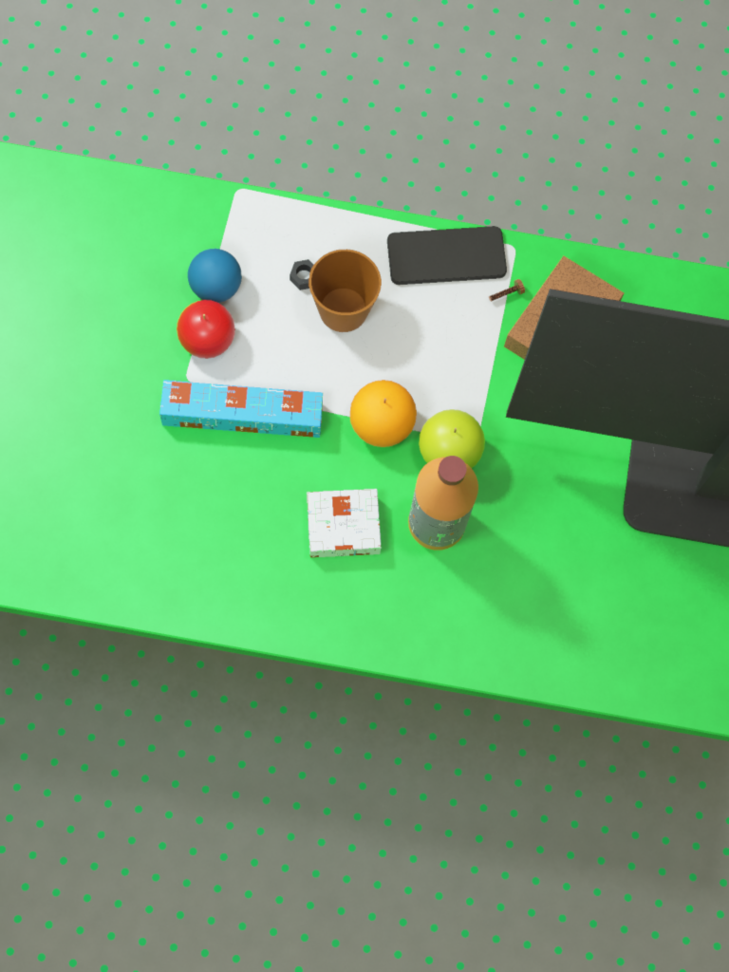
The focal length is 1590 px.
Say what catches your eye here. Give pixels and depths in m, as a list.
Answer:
- bolt [504,292]: 1.990 m
- ball [214,275]: 1.926 m

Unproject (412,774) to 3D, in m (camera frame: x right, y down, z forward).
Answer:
(0.077, 0.462, 2.556)

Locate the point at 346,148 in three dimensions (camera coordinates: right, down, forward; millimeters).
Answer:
(-32, -614, 2902)

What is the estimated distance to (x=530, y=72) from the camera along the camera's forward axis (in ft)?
9.73

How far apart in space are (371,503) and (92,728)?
0.89 meters

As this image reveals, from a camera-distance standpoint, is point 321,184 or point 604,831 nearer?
point 604,831

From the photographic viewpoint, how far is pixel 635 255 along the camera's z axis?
2.03m

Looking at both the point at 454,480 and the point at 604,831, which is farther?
the point at 604,831

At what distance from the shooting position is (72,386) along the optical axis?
194.3 centimetres

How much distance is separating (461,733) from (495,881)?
0.782ft

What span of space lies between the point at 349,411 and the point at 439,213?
101.7cm

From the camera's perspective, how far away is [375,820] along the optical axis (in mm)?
2531

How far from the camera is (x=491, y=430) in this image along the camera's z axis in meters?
1.95

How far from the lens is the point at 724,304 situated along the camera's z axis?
6.599 feet

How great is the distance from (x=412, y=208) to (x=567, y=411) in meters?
1.15

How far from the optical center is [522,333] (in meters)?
1.95

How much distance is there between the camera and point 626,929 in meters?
2.49

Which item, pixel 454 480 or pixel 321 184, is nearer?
pixel 454 480
